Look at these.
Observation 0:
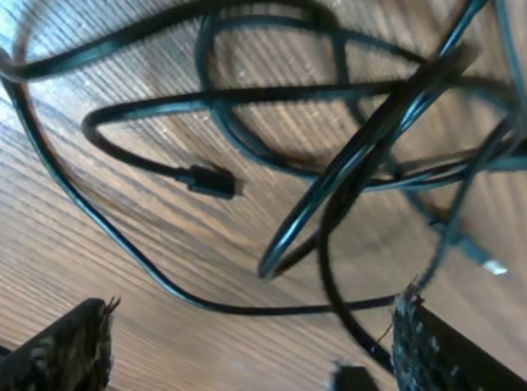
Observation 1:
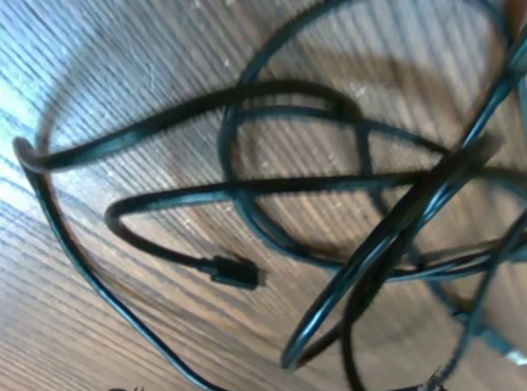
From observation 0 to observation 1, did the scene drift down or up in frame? down
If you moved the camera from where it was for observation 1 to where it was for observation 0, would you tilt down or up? down
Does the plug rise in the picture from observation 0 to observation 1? no
